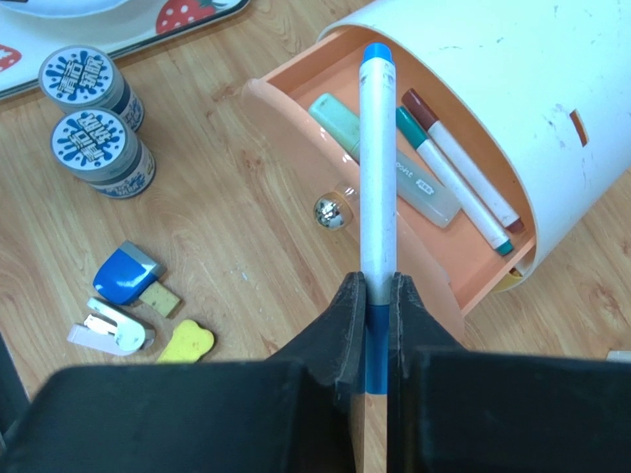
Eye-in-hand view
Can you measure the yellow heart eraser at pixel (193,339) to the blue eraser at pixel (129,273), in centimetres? 8.6 cm
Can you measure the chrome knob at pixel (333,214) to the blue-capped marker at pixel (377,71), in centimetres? 10.3 cm
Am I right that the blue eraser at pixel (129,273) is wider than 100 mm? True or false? false
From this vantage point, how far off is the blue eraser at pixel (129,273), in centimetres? 39.2 cm
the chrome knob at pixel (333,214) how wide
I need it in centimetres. 2.0 cm
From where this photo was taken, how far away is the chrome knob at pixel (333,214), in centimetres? 23.9 cm
